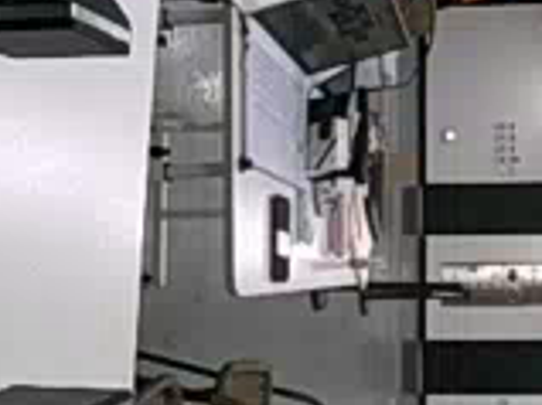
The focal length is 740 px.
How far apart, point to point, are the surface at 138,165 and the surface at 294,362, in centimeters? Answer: That's roughly 386.5 centimeters.
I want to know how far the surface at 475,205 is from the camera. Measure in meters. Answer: Close to 8.143 meters.
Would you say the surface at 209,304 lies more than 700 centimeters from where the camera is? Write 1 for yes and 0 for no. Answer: 0
